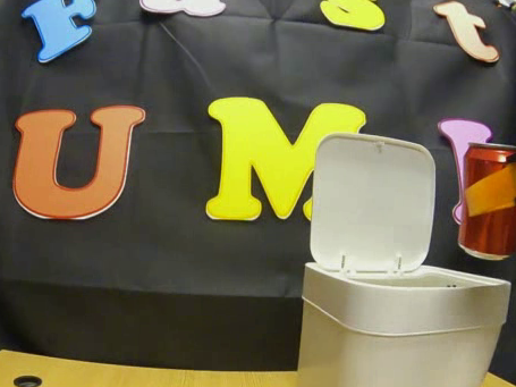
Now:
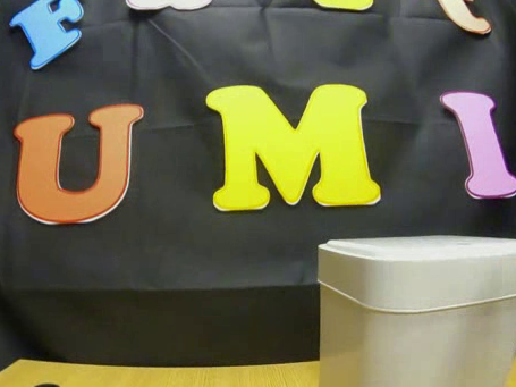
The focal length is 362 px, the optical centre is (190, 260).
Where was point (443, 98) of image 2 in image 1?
[442, 124]
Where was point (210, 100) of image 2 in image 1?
[212, 109]
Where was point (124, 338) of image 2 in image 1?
[107, 336]
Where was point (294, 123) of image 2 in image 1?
[292, 138]
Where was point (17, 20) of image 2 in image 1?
[29, 12]
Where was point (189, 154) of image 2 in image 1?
[187, 161]
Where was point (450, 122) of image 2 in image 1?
[445, 149]
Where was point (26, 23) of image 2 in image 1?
[38, 15]
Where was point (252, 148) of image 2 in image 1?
[248, 159]
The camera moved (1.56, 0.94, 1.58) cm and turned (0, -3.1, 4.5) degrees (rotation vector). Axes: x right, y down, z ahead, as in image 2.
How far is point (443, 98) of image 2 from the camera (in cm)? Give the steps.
Same point in image 1: (442, 124)
Lens distortion: too large to triangulate
Depth by eye ~ 57.0 cm
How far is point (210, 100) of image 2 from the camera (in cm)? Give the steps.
Same point in image 1: (212, 109)
Lens distortion: too large to triangulate
Depth by eye ~ 65.3 cm
